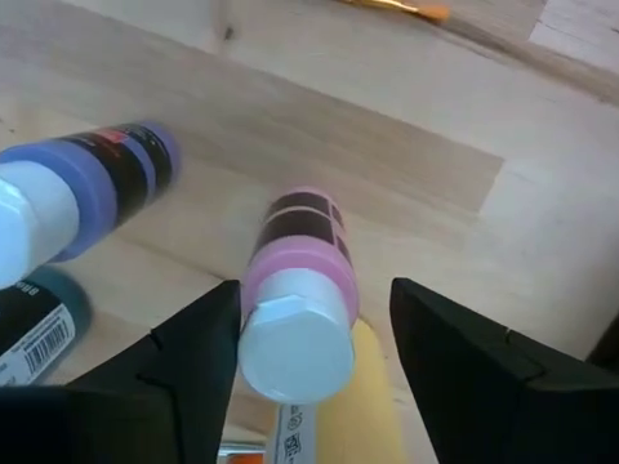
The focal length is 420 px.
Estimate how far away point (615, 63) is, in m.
0.159
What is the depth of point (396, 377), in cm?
21.1
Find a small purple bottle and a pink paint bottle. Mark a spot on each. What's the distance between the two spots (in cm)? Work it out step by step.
Small purple bottle: at (10, 217), depth: about 8.9 cm
Pink paint bottle: at (301, 297), depth: about 9.1 cm
Gap in the image plane: about 6.5 cm
Depth gap = 9.1 - 8.9 = 0.2 cm
Straight-line distance = sqrt(gap in the image plane^2 + depth gap^2) = sqrt(6.5^2 + 0.2^2) = 6.5 cm
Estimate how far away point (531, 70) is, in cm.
16.1
